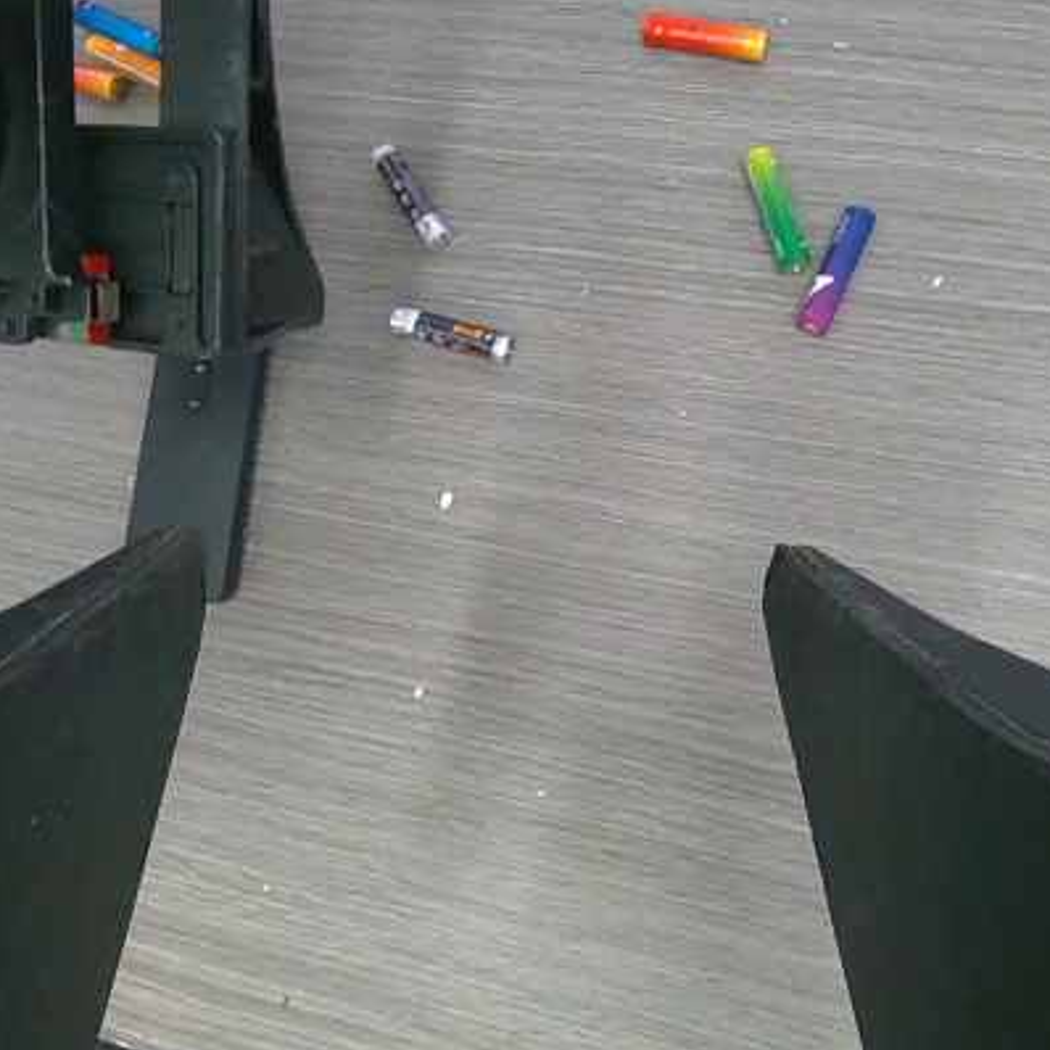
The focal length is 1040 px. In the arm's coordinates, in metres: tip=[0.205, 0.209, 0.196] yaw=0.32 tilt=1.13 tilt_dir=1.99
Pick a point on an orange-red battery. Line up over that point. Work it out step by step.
Orange-red battery: pixel (705, 38)
Spot straight below the gripper: (612, 638)
Error right in the image: about 0.038 m
Error up in the image: about 0.200 m
Image right, in the arm's axes = (cos(yaw), sin(yaw)) = (cos(0.32), sin(0.32)) = (0.949, 0.315)
Image up, in the arm's axes = (-sin(yaw), cos(yaw)) = (-0.315, 0.949)
Move = error right * image right + error up * image up = 0.038 * (0.949, 0.315) + 0.200 * (-0.315, 0.949) = (-0.027, 0.202) m
Target = tip + move = (0.205, 0.209) + (-0.027, 0.202) = (0.178, 0.411) m
Distance to move = sqrt((-0.027)^2 + 0.202^2) = 0.204 m
Lined up before the move (within 0.02 m)? 0.204 >= 0.02, so no
